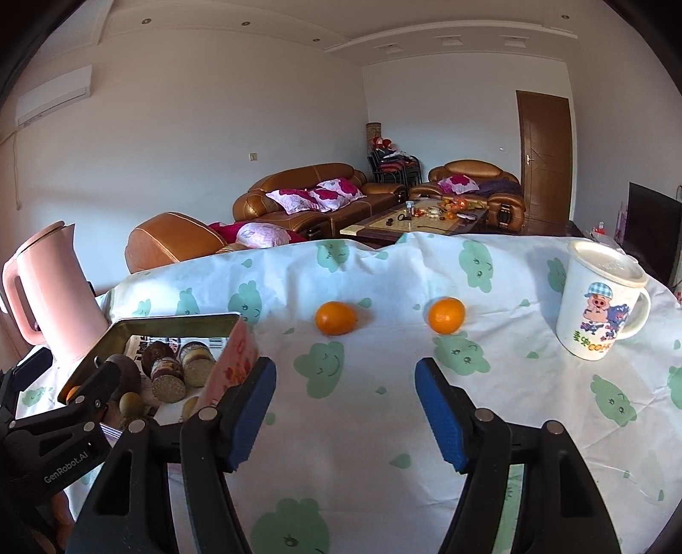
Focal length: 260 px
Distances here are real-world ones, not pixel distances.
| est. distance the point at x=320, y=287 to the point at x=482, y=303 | 0.19m |
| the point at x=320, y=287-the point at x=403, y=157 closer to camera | The point at x=320, y=287 |
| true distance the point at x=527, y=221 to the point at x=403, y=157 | 2.16m |
